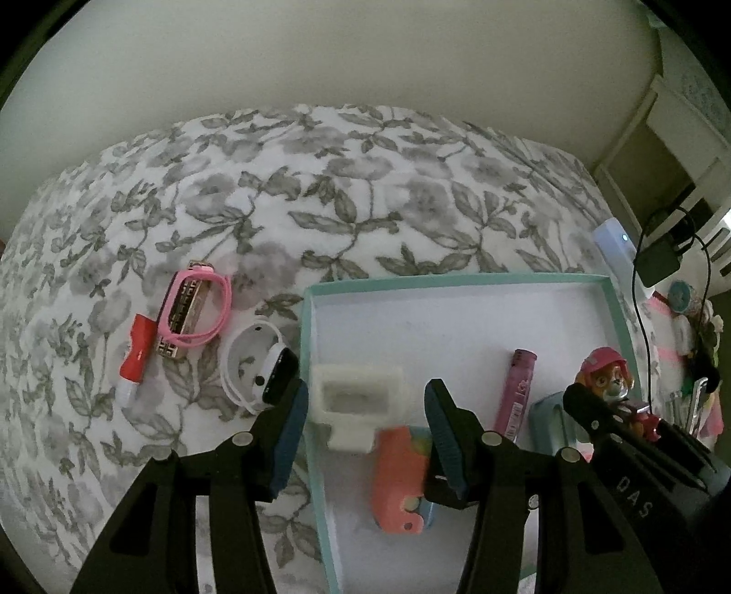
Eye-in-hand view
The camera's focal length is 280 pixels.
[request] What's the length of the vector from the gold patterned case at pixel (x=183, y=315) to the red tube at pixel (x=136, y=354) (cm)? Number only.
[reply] 5.3
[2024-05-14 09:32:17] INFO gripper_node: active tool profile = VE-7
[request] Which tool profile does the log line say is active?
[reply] VE-7
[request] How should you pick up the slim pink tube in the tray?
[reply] Grip it gently around the middle of its sides so that you don't squeeze or crush it.
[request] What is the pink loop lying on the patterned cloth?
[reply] It looks like a pink rubbery band or loop, lying over a gold patterned case.
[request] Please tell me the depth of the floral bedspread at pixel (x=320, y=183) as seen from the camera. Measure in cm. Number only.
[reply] 24.1
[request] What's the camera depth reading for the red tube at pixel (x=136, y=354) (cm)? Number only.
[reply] 16.0
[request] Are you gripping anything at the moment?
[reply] No, your black fingers are open and nothing is clearly held between them.
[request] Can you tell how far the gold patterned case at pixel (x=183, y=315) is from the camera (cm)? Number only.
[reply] 17.6
